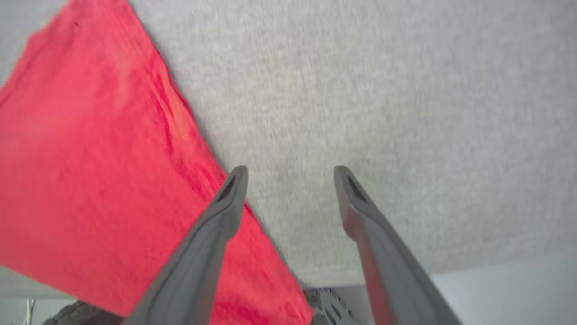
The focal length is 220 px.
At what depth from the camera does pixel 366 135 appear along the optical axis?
13.9 cm

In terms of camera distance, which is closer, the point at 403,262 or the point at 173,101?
the point at 403,262

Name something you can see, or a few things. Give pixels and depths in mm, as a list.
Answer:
- garment (90, 158): 165 mm

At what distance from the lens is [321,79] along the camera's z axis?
14.5cm

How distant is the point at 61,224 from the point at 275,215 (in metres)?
0.173

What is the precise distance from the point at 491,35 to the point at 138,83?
0.795 ft

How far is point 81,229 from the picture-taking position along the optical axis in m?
0.164

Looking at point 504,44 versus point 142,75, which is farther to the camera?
point 142,75

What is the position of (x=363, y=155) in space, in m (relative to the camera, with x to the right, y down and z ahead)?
(0.049, -0.002, 0.140)

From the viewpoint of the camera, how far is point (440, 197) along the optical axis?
134 mm

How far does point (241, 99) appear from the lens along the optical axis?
0.496 feet

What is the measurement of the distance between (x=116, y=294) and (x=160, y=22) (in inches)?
8.27

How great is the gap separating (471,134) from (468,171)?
0.88 inches

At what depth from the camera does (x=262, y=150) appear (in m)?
0.148

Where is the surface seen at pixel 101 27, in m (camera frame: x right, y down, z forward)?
(-0.150, -0.105, 0.170)

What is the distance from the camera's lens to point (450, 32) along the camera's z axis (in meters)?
0.136

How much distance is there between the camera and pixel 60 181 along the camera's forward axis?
16.8 cm

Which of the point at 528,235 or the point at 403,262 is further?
the point at 528,235
